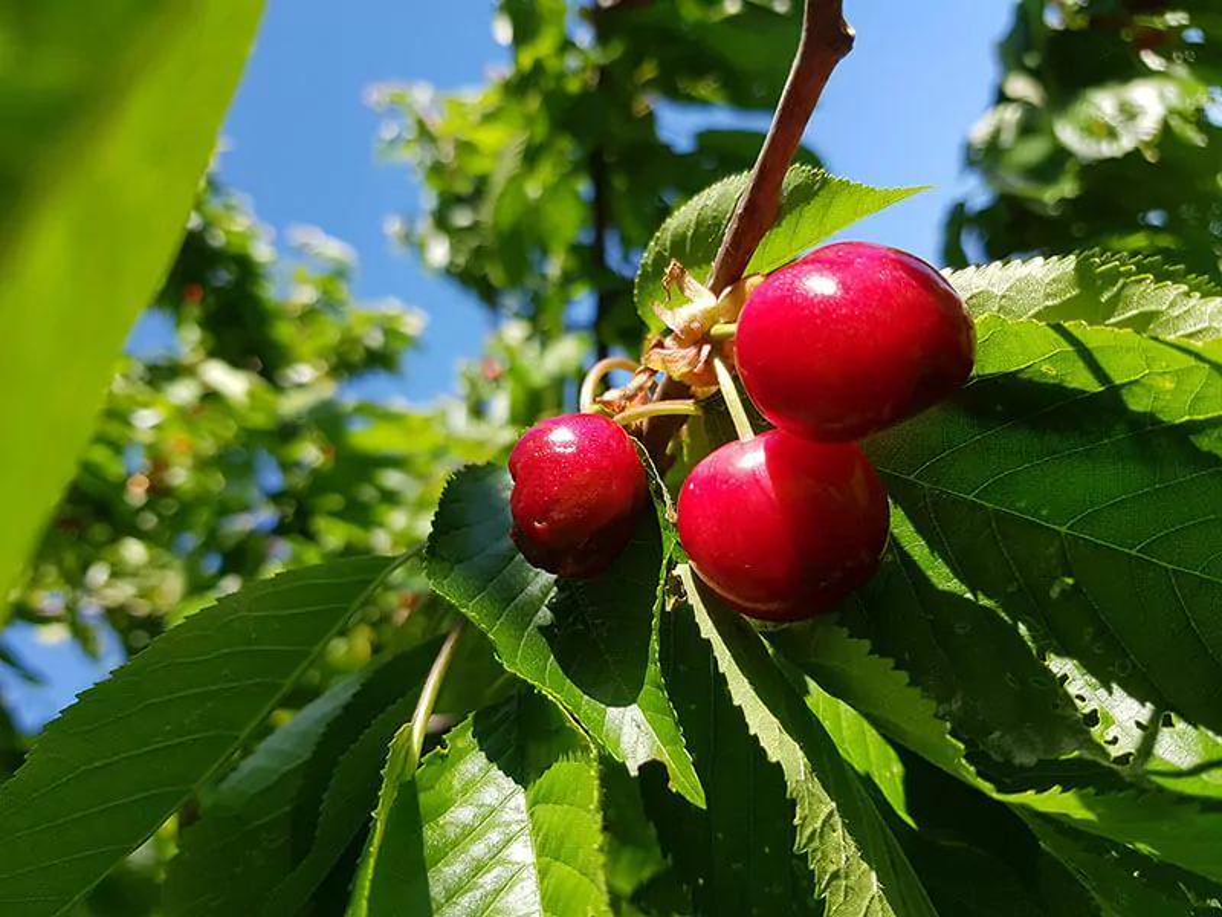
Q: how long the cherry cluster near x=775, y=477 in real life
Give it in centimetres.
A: The longest side of the cherry cluster near x=775, y=477 is approximately 5.1 cm.
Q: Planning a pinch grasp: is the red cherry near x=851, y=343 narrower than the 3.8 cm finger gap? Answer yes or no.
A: Yes.
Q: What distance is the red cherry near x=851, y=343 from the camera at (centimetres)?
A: By my estimate, the red cherry near x=851, y=343 is 17.4 cm from the camera.
